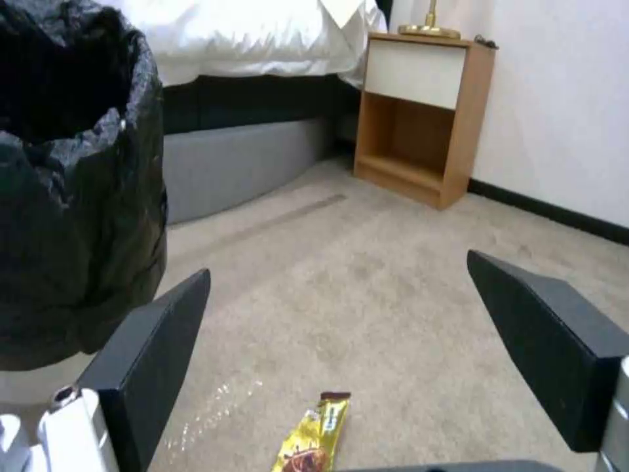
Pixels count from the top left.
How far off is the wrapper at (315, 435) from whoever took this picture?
Maybe 420 mm.

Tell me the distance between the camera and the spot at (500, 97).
The camera is 1262 mm from the spot at (500, 97).

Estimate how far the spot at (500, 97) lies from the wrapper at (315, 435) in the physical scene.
Close to 1268 mm.

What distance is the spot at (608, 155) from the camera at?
1083 mm from the camera.

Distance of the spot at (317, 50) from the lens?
Looks like 1055 mm.

